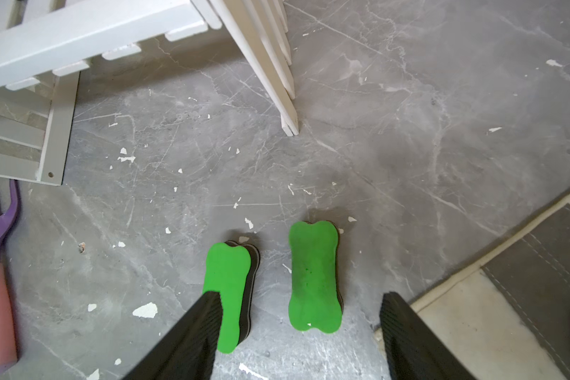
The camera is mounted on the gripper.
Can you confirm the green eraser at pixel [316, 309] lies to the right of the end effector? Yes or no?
yes
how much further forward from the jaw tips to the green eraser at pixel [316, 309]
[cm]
4.9
